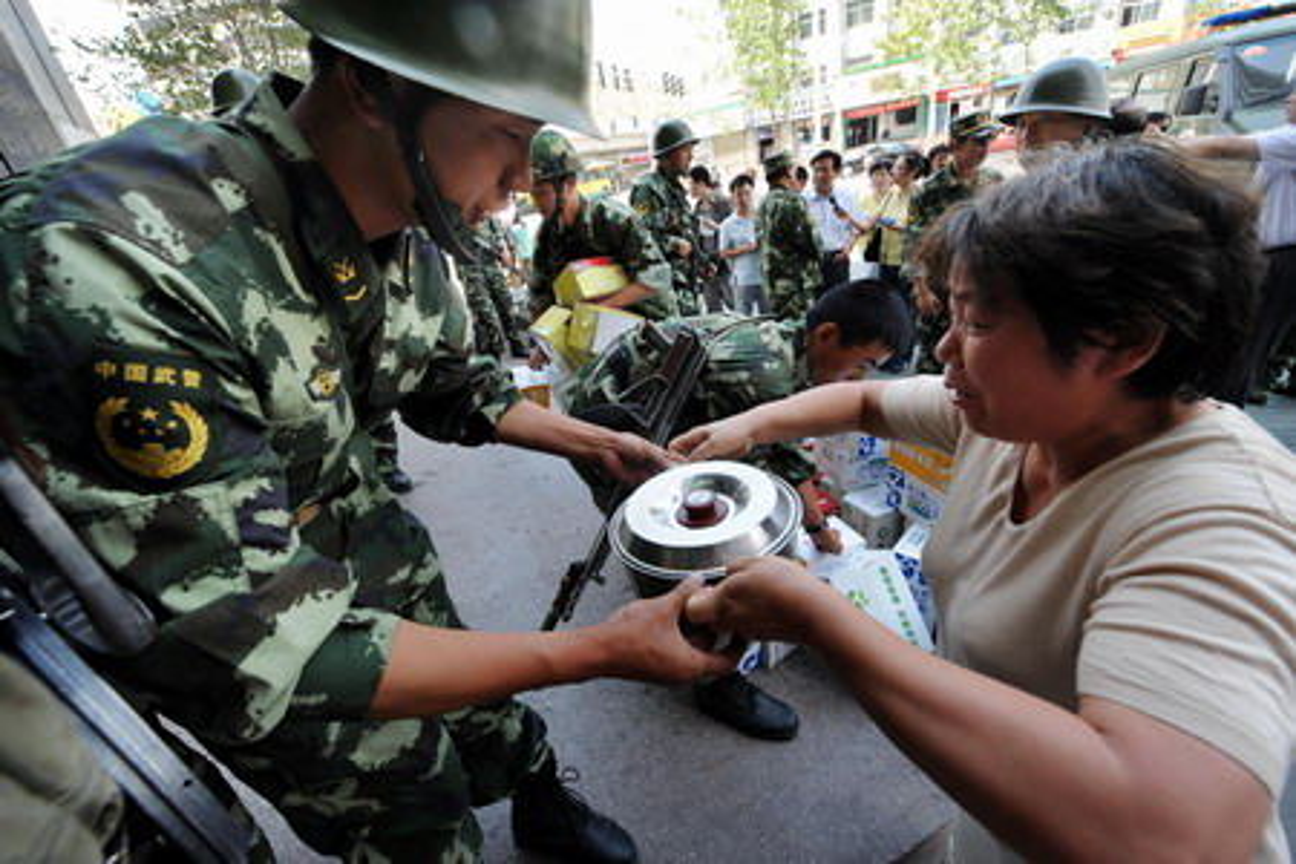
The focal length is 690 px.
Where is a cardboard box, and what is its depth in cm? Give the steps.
Pixel: (914, 568)
Edges: (908, 528), (931, 632)
Size in pixels = sqrt((931 - 908)^2 + (632 - 528)^2) = 107 px
True size: about 22.9 cm
Distance from the camera = focal length * true size / size in pixels = 690 * 22.9 / 107 = 147.7 cm
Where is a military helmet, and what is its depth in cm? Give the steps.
Pixel: (1064, 90)
Edges: (1000, 116), (1104, 84)
Size in pixels = sqrt((1104 - 1000)^2 + (116 - 84)^2) = 109 px
True size: about 29.4 cm
Distance from the camera = focal length * true size / size in pixels = 690 * 29.4 / 109 = 186.1 cm
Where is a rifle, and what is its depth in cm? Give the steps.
Pixel: (658, 433)
Edges: (551, 629), (692, 329)
Size in pixels = sqrt((692 - 551)^2 + (629 - 329)^2) = 331 px
True size: about 61.7 cm
Distance from the camera = focal length * true size / size in pixels = 690 * 61.7 / 331 = 128.6 cm
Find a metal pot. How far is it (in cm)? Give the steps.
Pixel: (701, 522)
Edges: (612, 545), (796, 496)
Size in pixels = sqrt((796 - 612)^2 + (545 - 496)^2) = 190 px
True size: about 24.3 cm
Distance from the camera = focal length * true size / size in pixels = 690 * 24.3 / 190 = 88.2 cm
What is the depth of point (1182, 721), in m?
0.51
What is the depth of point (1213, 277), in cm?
59.7
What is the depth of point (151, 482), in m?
0.59
